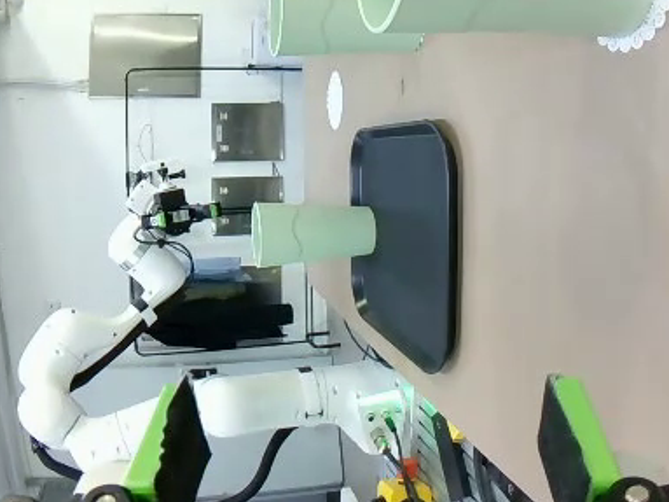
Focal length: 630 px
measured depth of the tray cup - 2.7 ft
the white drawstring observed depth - Can't see any white drawstring
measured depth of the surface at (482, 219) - 1.8 ft
